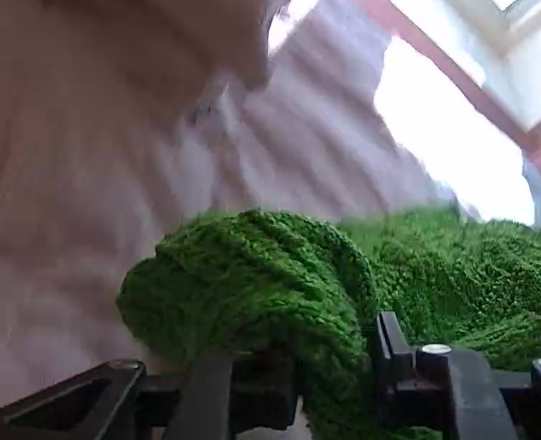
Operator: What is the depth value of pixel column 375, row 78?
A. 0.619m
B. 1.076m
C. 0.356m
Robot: B. 1.076m
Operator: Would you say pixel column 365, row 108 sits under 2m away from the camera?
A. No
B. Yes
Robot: B. Yes
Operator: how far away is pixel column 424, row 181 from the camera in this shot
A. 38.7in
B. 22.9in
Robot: A. 38.7in
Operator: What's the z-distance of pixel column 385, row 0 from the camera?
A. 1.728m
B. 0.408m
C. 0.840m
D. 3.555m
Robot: A. 1.728m
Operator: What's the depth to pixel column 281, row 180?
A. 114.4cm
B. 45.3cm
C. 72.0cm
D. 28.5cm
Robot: C. 72.0cm
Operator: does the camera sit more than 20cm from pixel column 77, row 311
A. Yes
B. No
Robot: A. Yes
